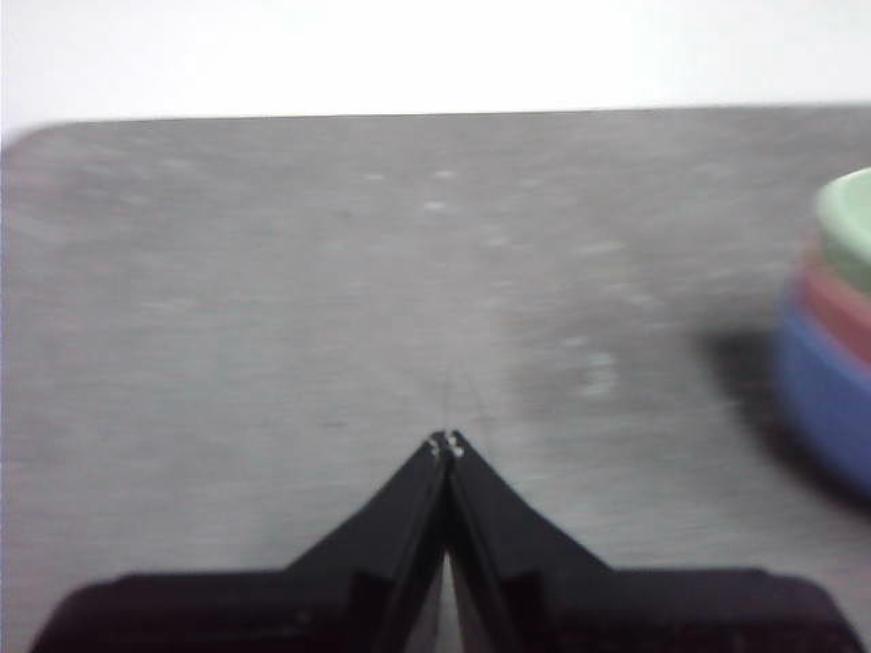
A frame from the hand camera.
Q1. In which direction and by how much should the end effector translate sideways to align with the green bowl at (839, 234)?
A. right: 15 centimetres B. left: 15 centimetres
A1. A

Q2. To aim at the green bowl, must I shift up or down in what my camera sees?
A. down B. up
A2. B

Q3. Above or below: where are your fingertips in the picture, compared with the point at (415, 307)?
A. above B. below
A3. B

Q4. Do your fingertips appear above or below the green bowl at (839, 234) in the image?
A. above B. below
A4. B

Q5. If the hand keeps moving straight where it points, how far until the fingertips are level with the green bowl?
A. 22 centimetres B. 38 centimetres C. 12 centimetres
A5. C

